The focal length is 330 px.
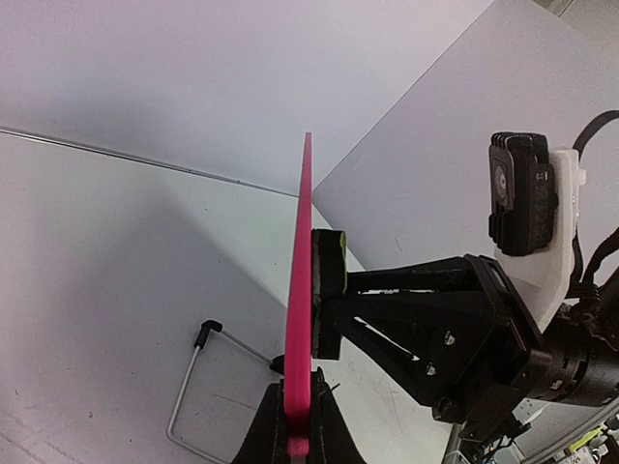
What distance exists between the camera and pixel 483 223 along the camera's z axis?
75.5 cm

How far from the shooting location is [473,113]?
30.69 inches

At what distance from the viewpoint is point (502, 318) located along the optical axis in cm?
12.6

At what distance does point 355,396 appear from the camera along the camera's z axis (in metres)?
0.45

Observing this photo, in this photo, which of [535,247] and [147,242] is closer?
[535,247]

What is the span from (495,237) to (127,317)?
1.070 feet

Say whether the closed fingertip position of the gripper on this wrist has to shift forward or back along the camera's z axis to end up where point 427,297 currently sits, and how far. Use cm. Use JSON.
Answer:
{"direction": "forward", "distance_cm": 5.4}

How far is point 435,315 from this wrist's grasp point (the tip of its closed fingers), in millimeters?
77

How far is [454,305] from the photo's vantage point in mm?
137

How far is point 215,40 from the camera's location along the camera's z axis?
46.5 centimetres

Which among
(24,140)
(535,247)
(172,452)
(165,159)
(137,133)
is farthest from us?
(165,159)

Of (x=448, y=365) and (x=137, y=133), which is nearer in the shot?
(x=448, y=365)

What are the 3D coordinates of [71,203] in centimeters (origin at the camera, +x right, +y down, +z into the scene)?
(-28.5, -2.8, 34.0)

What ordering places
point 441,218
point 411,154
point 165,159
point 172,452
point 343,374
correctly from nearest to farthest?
point 172,452, point 343,374, point 165,159, point 441,218, point 411,154

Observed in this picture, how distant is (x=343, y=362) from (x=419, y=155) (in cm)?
61.2

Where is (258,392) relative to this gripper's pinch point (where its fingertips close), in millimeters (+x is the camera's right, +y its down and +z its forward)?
(-49, 140, 249)

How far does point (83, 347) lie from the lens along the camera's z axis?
23.7cm

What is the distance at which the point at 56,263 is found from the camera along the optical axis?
27.2 cm

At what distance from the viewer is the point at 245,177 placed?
789mm

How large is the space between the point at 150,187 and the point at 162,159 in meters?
0.13

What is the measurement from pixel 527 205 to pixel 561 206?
1.8 centimetres

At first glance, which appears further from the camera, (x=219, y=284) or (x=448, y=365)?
(x=219, y=284)

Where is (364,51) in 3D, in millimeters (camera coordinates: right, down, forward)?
(143, -398, 672)

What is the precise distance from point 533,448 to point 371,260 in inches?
29.32

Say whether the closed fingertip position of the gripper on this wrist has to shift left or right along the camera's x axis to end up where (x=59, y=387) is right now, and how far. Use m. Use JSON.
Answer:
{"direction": "left", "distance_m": 0.196}

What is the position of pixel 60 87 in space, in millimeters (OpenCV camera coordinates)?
(-350, -201, 360)
